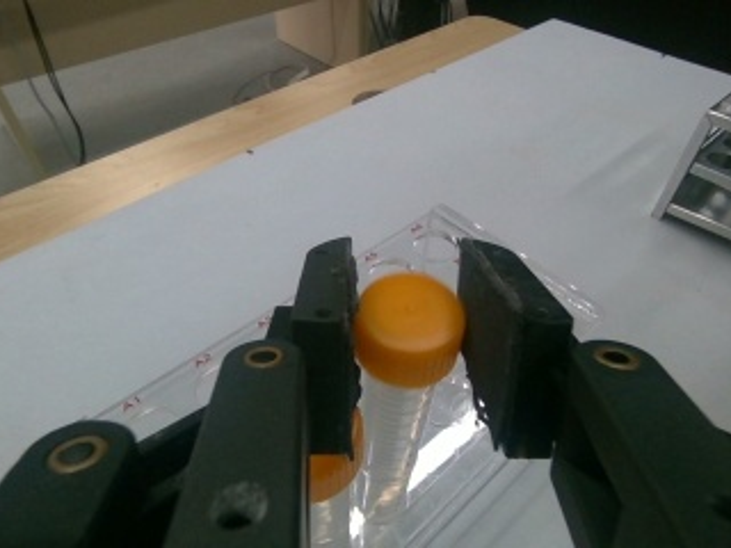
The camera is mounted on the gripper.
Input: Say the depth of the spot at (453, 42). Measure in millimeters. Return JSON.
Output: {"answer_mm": 562}
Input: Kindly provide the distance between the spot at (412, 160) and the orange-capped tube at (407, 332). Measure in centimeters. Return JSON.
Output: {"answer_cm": 28.5}
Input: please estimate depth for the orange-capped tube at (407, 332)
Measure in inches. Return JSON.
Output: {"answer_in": 3.6}
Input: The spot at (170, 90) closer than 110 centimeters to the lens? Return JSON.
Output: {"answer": false}
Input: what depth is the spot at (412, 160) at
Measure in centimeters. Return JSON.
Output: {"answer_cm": 36.0}
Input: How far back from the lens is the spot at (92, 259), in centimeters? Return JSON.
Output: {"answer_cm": 28.9}
